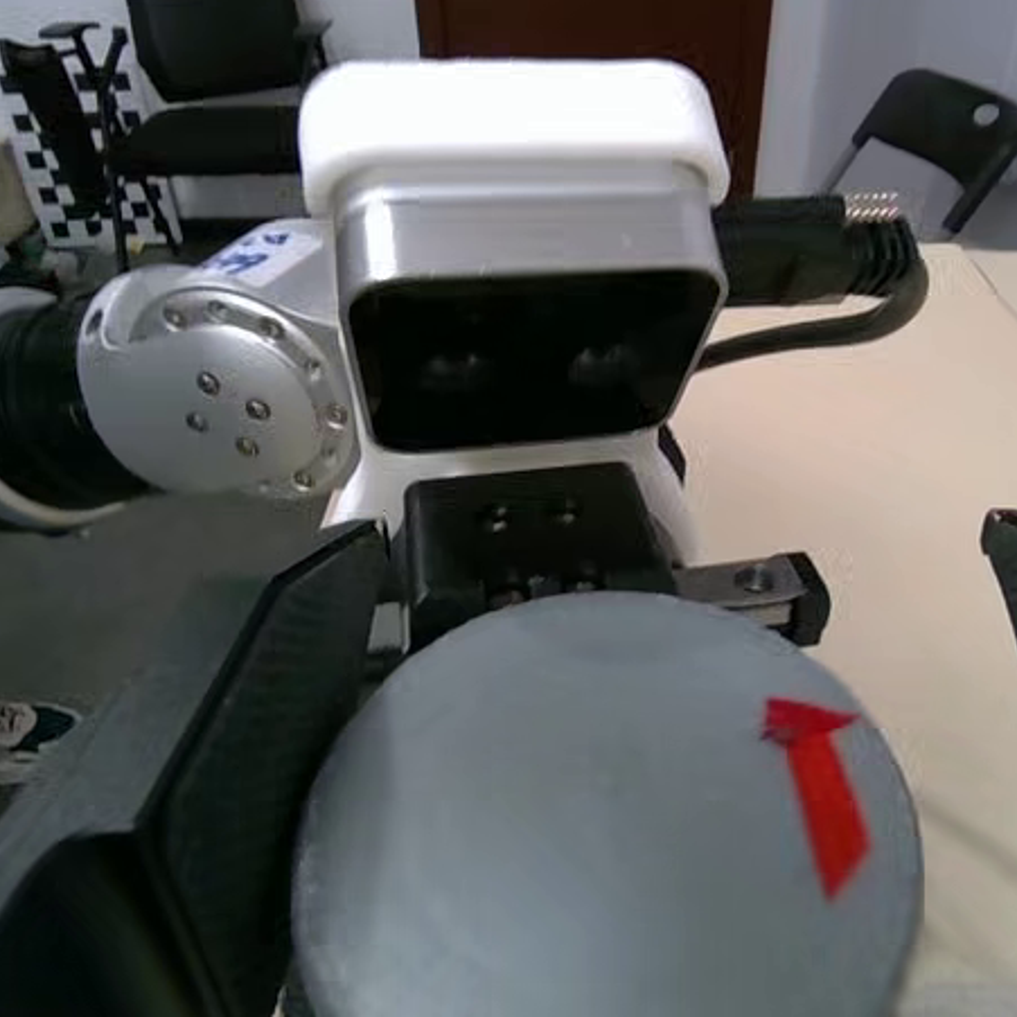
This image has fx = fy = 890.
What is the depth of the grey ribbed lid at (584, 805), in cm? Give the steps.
True size ≈ 4.6 cm
Edges: (310, 805), (909, 805)
Size in the image = 909 − 310 = 599 px
Distance = focal length × true size / size in the image = 890 × 4.6 / 599 = 6.8 cm
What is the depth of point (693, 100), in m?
0.097
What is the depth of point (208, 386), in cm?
19.3
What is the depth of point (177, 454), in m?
0.202
